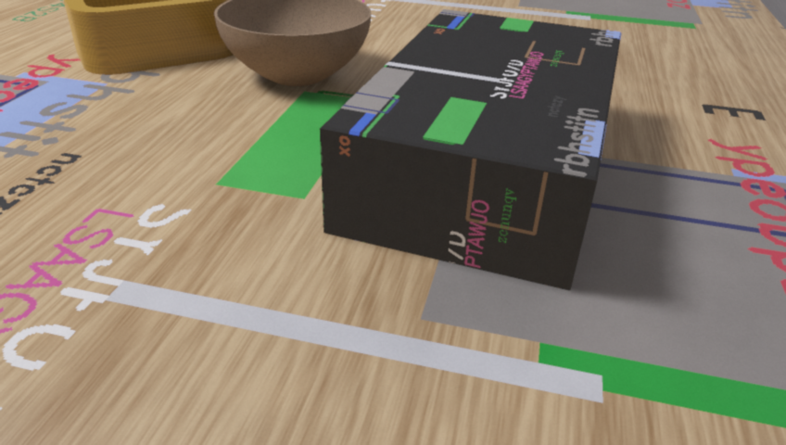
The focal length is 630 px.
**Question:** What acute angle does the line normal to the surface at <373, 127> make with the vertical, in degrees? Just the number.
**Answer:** 0

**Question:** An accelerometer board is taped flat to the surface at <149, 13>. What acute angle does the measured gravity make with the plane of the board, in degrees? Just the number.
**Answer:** 0

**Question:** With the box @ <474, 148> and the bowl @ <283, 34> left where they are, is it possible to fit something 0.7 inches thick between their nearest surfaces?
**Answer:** Yes

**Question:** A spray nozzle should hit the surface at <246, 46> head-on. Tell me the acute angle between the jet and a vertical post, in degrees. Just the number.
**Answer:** 75

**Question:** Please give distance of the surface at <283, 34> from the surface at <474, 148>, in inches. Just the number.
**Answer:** 5.7

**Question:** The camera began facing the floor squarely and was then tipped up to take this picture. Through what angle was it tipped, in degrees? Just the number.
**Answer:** 56

